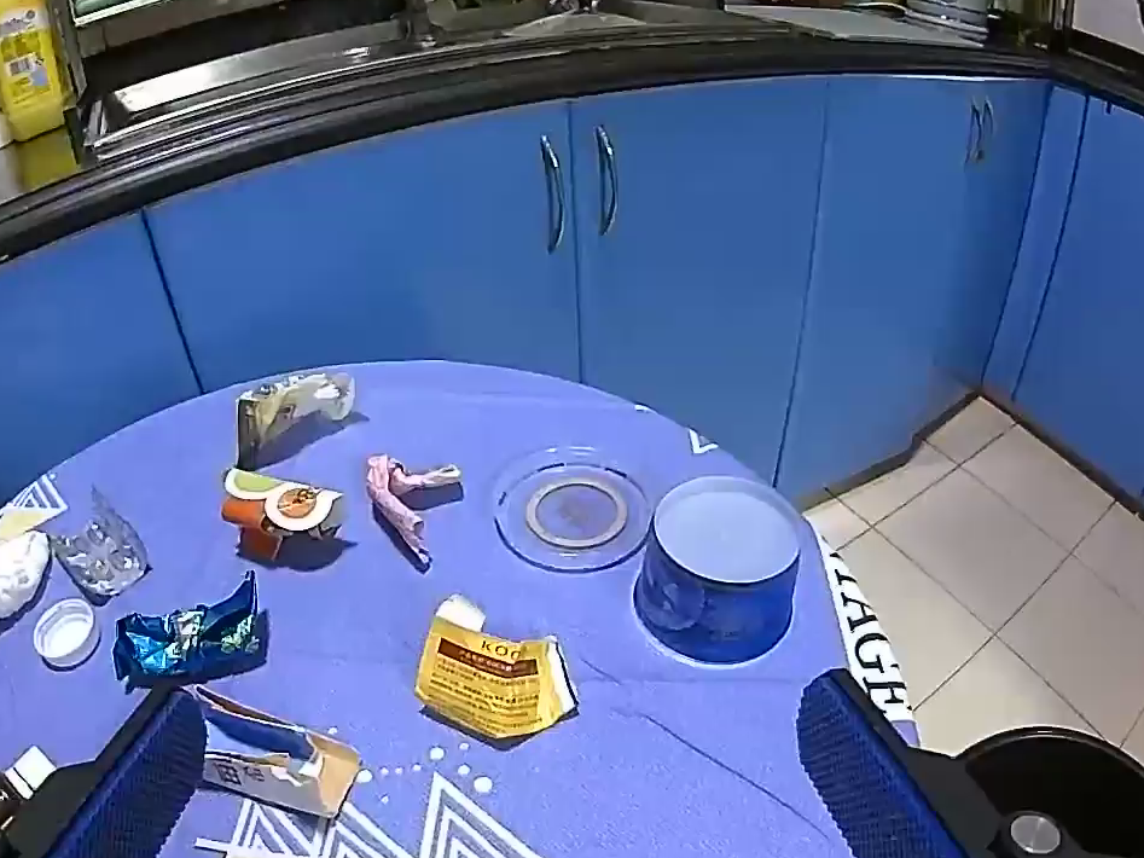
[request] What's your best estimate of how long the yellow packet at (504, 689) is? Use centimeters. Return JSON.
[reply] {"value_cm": 7.0}
